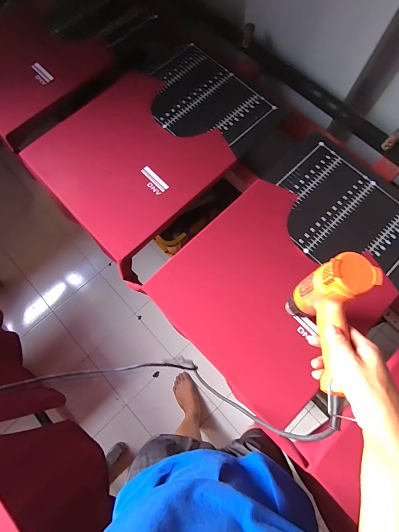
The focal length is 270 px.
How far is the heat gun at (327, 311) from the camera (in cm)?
41.8
